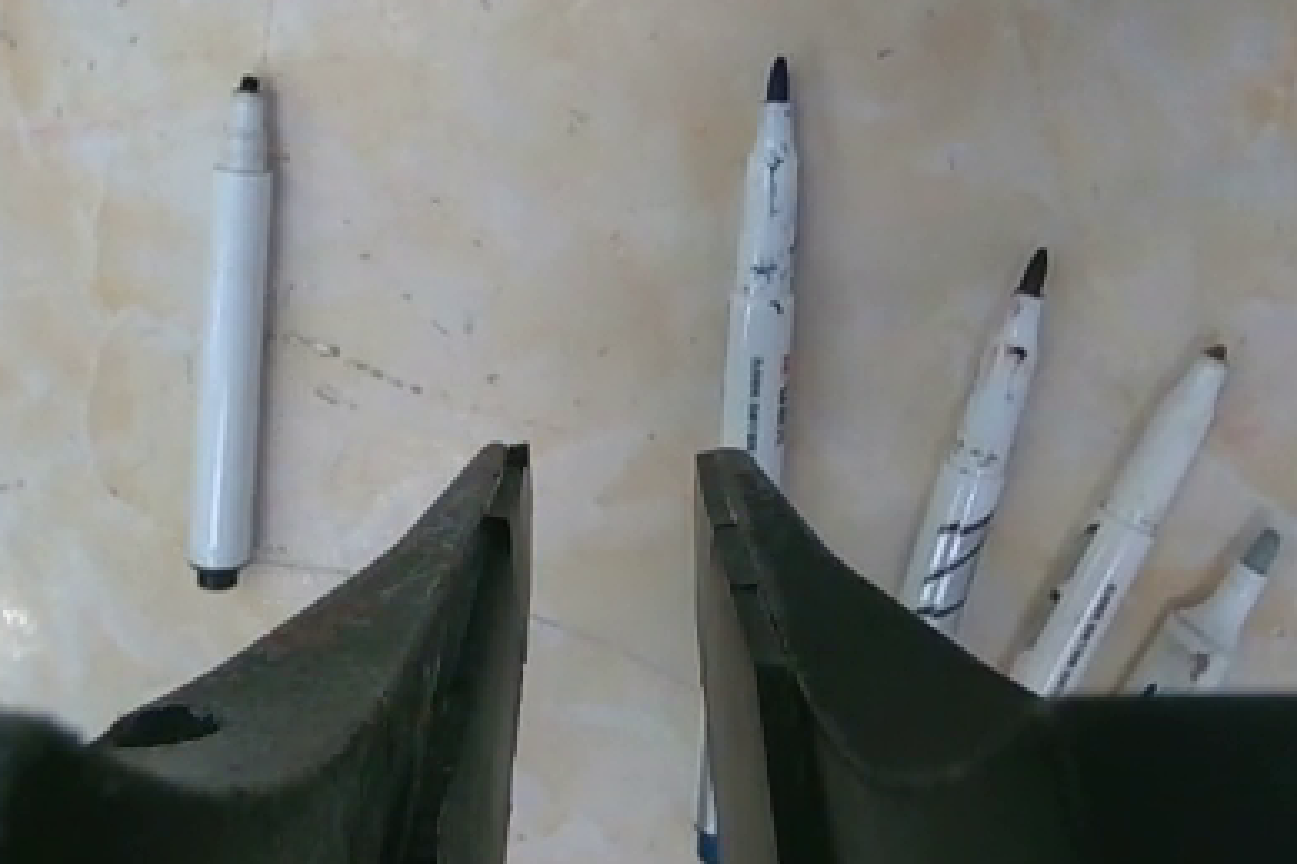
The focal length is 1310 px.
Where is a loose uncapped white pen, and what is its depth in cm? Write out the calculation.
Location: (235, 328)
Edge pixels: (219, 589), (248, 79)
Size in pixels = √((248 - 219)² + (589 - 79)²) = 511 px
Actual size ≈ 8.7 cm
Distance from the camera = focal length × actual size / size in pixels = 1310 × 8.7 / 511 = 22.3 cm
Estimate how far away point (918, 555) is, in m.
0.210
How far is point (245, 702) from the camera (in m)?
0.077
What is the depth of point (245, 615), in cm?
22.7
